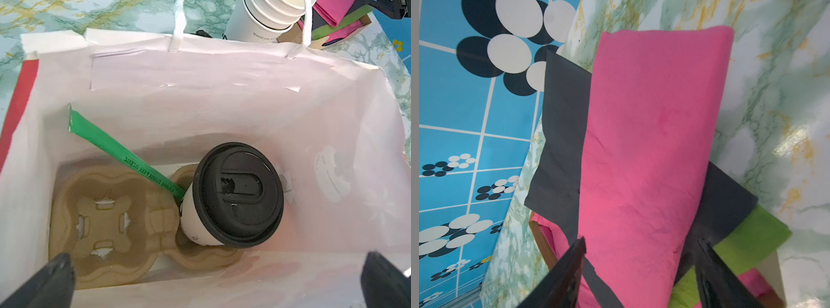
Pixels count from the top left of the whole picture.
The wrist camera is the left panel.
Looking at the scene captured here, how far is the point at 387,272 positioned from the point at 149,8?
0.456m

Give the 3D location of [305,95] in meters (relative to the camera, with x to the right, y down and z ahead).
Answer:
(0.080, -0.044, 0.227)

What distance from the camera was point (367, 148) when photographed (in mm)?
202

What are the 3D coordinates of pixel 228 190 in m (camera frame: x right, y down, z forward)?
(0.022, 0.027, 0.264)

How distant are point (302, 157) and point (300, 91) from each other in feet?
0.218

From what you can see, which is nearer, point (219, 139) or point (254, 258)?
point (219, 139)

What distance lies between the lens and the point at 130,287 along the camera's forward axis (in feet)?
0.968

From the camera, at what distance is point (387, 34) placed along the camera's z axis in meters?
0.716

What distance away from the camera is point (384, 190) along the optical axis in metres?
0.194

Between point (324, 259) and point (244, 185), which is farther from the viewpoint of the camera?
point (244, 185)

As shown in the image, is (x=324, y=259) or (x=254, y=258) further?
(x=254, y=258)

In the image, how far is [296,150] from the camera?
27.2cm

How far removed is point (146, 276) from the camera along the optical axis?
32.7 cm

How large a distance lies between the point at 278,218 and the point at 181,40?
189 mm

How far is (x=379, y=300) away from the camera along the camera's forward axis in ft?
0.301

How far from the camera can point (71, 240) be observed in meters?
0.306

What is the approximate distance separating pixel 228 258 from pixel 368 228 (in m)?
0.172
